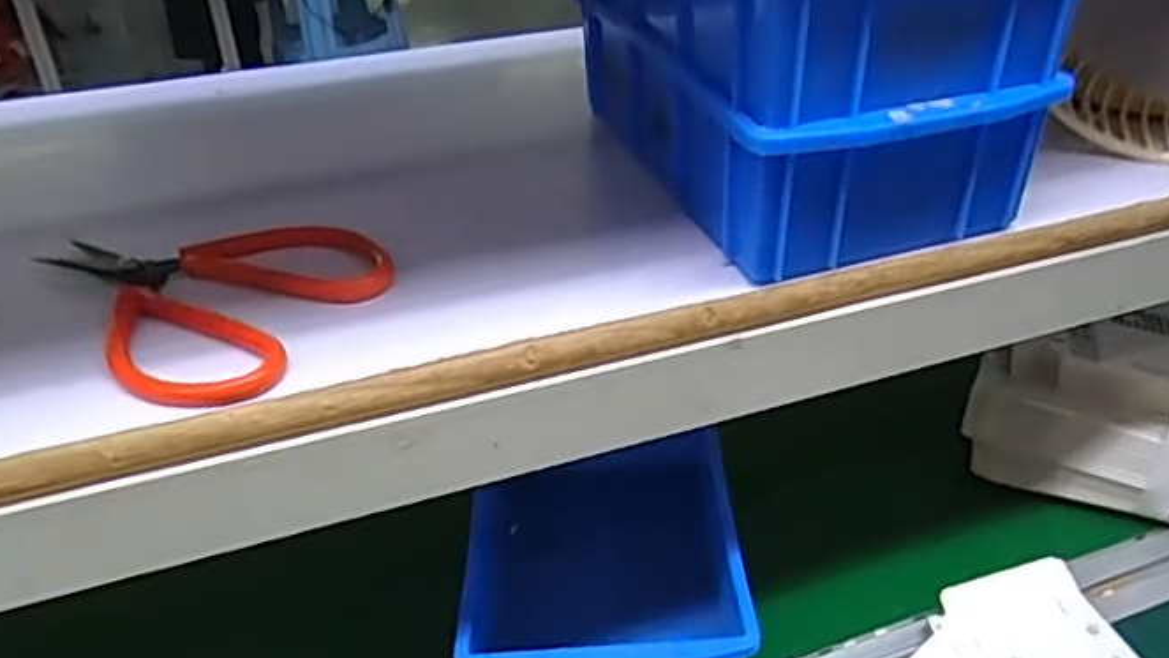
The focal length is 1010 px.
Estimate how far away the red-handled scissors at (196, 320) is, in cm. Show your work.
Edges: (39, 263), (373, 240)
Actual size across the line of sight ~ 11.7 cm
Size in the image = sqrt((373 - 39)**2 + (263 - 240)**2) = 335 px
Distance = focal length * actual size / size in the image = 1010 * 11.7 / 335 = 35.3 cm
